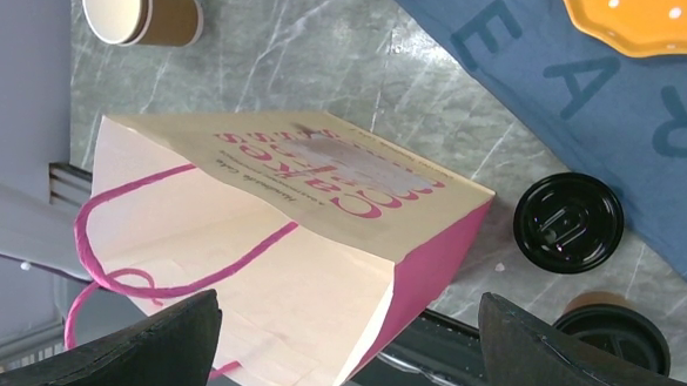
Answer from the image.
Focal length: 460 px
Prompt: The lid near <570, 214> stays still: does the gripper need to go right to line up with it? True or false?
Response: True.

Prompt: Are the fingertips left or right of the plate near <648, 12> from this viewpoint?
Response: Left.

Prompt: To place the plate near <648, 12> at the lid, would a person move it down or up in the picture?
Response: Down.

